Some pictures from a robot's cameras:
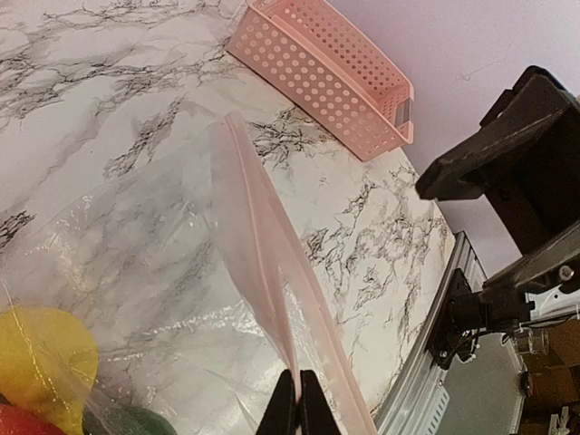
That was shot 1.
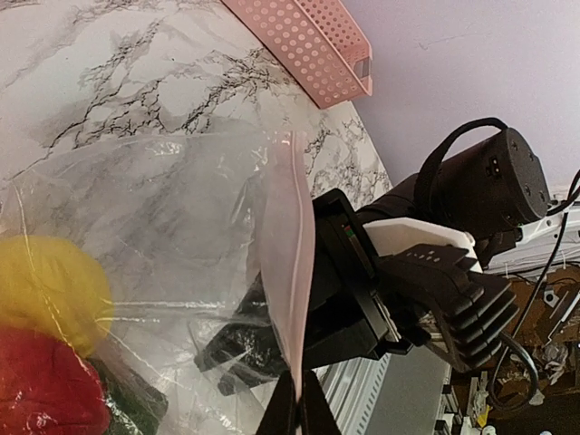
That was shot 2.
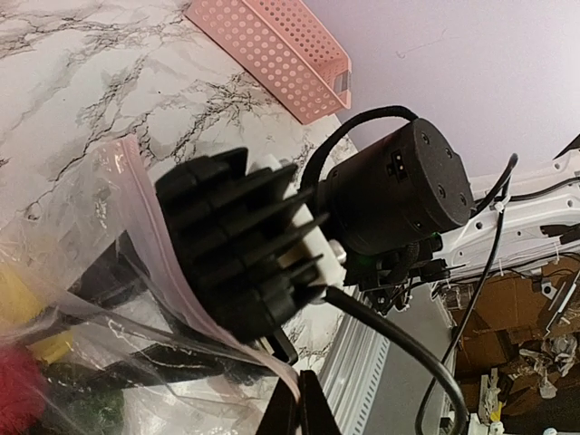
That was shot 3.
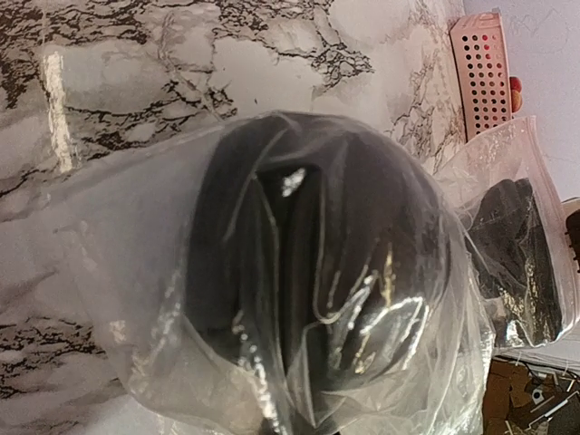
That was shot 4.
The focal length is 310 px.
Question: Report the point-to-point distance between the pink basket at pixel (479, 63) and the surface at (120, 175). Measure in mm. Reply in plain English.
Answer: distance from the pink basket at pixel (479, 63) to the surface at (120, 175) is roughly 488 millimetres

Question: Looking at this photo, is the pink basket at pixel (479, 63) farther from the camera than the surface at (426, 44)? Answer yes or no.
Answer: yes

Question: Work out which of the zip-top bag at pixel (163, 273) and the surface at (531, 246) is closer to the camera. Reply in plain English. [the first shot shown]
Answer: For the zip-top bag at pixel (163, 273) versus the surface at (531, 246), closer to the camera is the surface at (531, 246).

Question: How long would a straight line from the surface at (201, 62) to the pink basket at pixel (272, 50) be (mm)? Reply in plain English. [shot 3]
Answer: The distance of the surface at (201, 62) from the pink basket at pixel (272, 50) is about 101 millimetres.

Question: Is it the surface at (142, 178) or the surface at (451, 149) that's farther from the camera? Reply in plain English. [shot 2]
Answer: Of the surface at (142, 178) and the surface at (451, 149), the one sitting further away is the surface at (451, 149).

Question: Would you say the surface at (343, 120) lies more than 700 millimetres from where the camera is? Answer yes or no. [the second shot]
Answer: no

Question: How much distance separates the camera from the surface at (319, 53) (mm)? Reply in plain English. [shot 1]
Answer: Along the camera's viewing axis, the surface at (319, 53) is 503 millimetres out.

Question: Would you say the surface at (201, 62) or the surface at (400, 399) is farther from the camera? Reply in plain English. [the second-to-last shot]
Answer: Of the pair the surface at (201, 62) and the surface at (400, 399), the one farther out is the surface at (400, 399).

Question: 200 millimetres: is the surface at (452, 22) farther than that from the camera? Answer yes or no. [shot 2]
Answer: yes

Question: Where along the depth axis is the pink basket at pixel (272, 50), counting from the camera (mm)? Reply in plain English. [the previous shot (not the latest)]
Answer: The pink basket at pixel (272, 50) sits 382 millimetres from the camera.

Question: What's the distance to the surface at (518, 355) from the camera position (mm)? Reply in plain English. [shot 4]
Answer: The camera is separated from the surface at (518, 355) by 678 millimetres.

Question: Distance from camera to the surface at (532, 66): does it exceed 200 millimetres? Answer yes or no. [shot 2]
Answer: yes

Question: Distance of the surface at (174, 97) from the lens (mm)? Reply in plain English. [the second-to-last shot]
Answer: The camera sees the surface at (174, 97) at a depth of 306 millimetres.

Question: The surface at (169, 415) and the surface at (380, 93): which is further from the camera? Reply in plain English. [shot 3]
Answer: Checking the surface at (169, 415) against the surface at (380, 93), the farther from the camera turns out to be the surface at (380, 93).

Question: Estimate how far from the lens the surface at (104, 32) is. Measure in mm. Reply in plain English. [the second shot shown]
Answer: In camera coordinates, the surface at (104, 32) has a depth of 199 millimetres.

